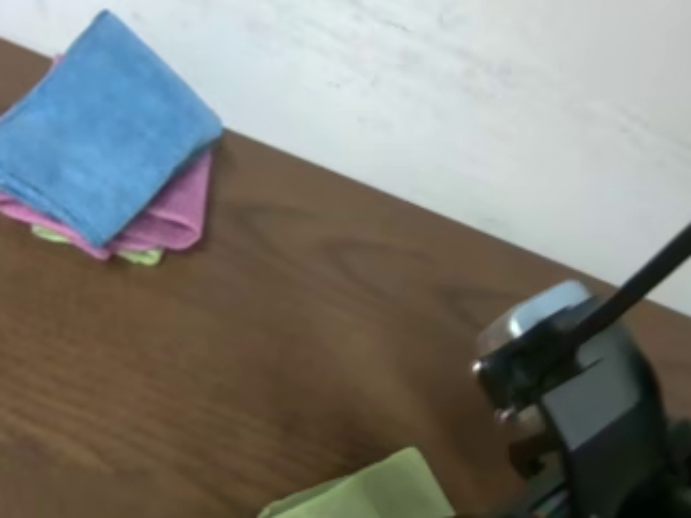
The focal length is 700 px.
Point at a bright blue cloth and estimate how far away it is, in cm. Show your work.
Position in the image: (90, 142)
Edges: (34, 206), (167, 67)
Size in pixels = √((167 - 34)² + (206 - 67)²) = 192 px
Real size ≈ 13.6 cm
Distance from the camera = focal length × real size / size in pixels = 700 × 13.6 / 192 = 49.6 cm
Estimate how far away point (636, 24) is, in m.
0.553
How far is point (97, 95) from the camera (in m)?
0.477
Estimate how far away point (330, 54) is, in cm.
60.5
